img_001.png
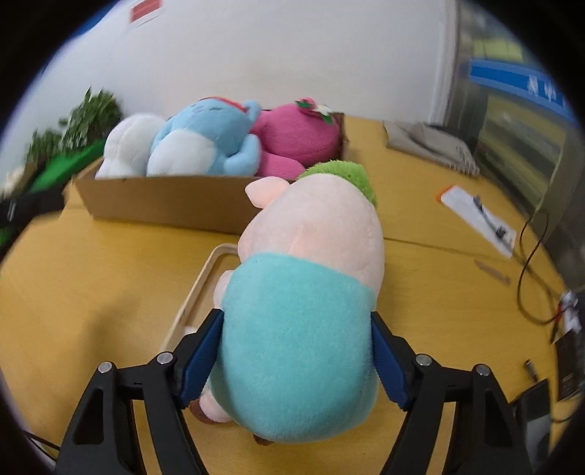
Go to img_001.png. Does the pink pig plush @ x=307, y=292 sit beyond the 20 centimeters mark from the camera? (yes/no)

No

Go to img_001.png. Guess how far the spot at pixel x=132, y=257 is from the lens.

23.1 centimeters

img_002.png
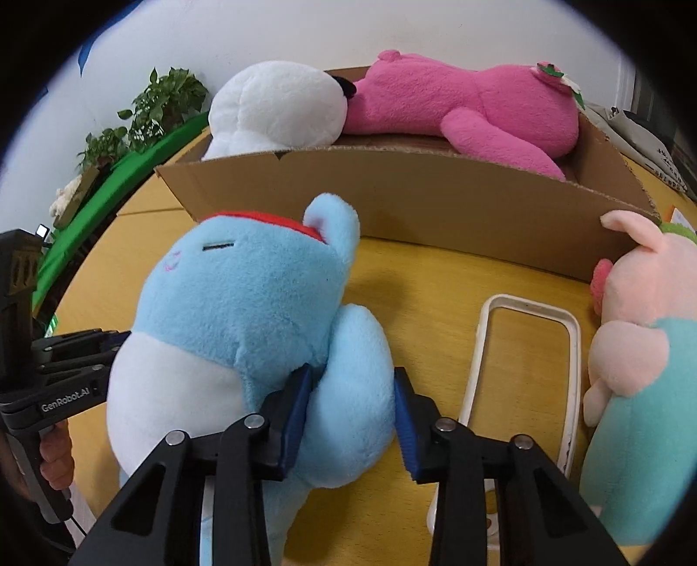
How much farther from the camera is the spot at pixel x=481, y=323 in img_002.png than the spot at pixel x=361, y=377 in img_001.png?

6.6 centimeters

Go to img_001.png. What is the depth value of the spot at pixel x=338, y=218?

11.7 centimeters

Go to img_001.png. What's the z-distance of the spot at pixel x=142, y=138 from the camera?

26.6 centimeters

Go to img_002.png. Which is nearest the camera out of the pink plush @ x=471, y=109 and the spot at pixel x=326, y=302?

The spot at pixel x=326, y=302

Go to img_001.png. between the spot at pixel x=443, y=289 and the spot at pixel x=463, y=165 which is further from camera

The spot at pixel x=463, y=165

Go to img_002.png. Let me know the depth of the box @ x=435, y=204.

15.2 centimeters

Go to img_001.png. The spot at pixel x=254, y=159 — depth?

28.3 centimeters

